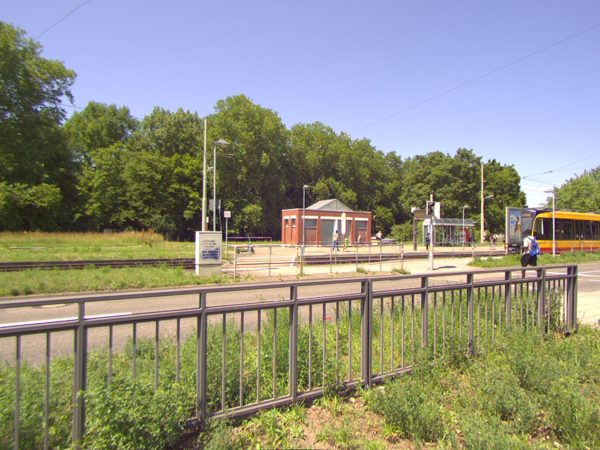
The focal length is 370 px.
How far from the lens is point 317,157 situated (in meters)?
69.3

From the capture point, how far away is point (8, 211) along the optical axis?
3446 cm

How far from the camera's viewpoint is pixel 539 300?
4585mm

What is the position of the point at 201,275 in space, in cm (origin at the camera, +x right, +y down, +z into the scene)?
(-299, 148, 1113)

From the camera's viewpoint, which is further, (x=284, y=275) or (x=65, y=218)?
(x=65, y=218)

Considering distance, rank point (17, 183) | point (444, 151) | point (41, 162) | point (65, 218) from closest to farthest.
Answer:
point (17, 183), point (41, 162), point (65, 218), point (444, 151)

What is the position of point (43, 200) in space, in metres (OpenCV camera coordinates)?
(-25.40, -2.38, 36.07)

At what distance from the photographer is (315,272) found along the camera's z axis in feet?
43.6

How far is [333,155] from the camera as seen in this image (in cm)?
7537

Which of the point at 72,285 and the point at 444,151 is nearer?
the point at 72,285

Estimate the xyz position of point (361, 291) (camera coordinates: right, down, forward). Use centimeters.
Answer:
(163, 169, 979)

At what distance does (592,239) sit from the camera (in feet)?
102

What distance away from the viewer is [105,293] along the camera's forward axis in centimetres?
924

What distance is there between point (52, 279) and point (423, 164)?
212ft

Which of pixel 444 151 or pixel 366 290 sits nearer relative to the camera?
pixel 366 290

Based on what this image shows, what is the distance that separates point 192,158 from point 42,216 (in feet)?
68.8

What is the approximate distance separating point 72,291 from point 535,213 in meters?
29.0

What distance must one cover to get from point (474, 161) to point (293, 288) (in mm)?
58227

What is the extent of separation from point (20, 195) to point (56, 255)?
938 inches

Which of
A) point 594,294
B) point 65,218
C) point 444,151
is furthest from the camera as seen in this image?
point 444,151

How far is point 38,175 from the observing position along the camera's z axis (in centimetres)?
3783

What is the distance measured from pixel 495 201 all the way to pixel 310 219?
4884cm

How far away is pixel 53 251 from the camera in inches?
701
